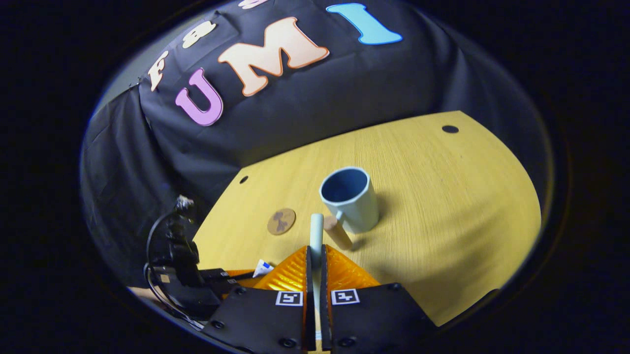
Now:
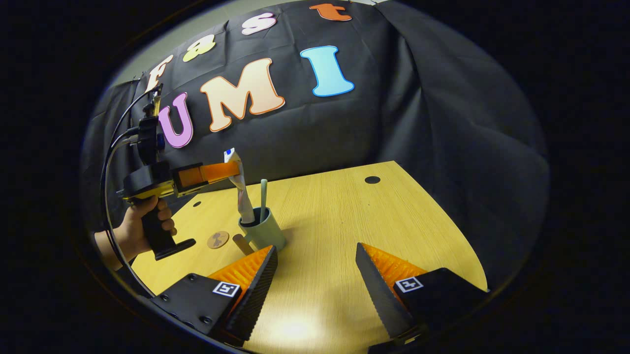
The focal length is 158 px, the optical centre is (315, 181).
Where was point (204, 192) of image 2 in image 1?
[249, 164]
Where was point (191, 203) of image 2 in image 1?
[237, 180]
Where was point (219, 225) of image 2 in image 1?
[278, 202]
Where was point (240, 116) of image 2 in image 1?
[277, 73]
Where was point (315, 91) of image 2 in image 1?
[361, 40]
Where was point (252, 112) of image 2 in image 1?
[291, 67]
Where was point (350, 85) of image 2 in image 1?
[397, 36]
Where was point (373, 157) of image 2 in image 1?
[438, 105]
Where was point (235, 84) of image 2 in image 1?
[261, 45]
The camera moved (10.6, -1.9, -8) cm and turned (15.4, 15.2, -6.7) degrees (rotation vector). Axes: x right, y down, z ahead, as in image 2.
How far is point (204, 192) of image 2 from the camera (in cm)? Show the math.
In image 1: (249, 164)
Lens distortion: too large to triangulate
Estimated depth ≈ 73.5 cm
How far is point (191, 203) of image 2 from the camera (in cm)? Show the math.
In image 1: (237, 180)
Lens distortion: too large to triangulate
Estimated depth ≈ 64.2 cm
